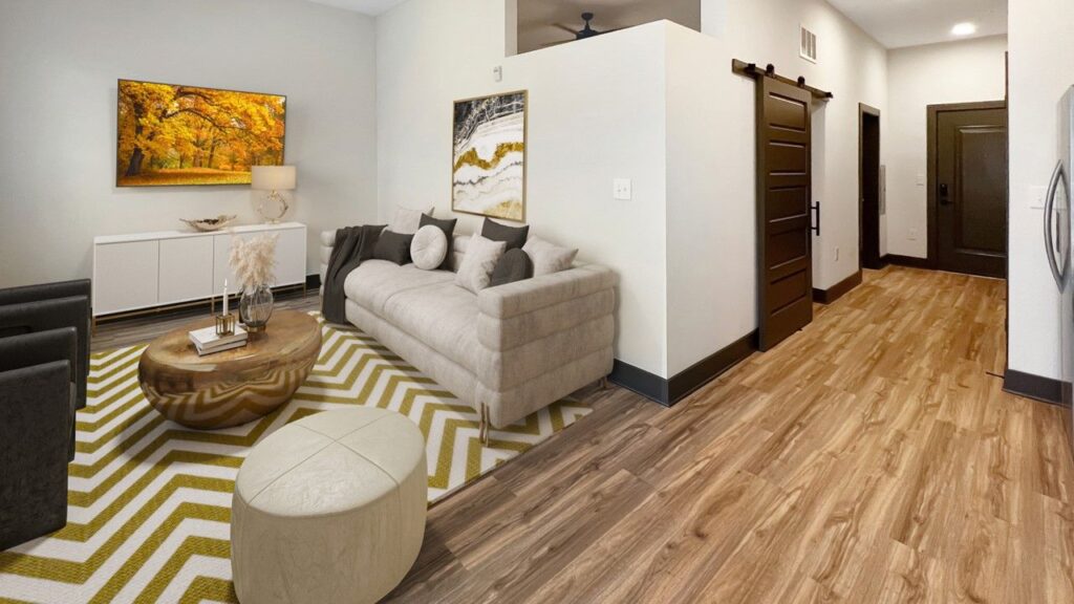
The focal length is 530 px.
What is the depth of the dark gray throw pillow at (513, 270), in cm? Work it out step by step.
Edge pixels: (489, 274), (533, 274)
True span ≈ 26.5 cm
Apparent span = 533 − 489 = 44 px
Distance = focal length × true span ÷ apparent span = 530 × 26.5 ÷ 44 = 319.2 cm
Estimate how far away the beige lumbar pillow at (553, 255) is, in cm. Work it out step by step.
Edge pixels: (522, 248), (577, 248)
True span ≈ 32.5 cm
Apparent span = 577 − 522 = 55 px
Distance = focal length × true span ÷ apparent span = 530 × 32.5 ÷ 55 = 313.2 cm
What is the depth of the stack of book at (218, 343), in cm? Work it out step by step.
Edge pixels: (192, 344), (247, 331)
True span ≈ 28.1 cm
Apparent span = √((247 − 192)² + (344 − 331)²) = 57 px
Distance = focal length × true span ÷ apparent span = 530 × 28.1 ÷ 57 = 261.3 cm
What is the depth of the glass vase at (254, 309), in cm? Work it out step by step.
Edge pixels: (257, 286), (257, 332)
True span ≈ 24.7 cm
Apparent span = 332 − 286 = 46 px
Distance = focal length × true span ÷ apparent span = 530 × 24.7 ÷ 46 = 284.6 cm
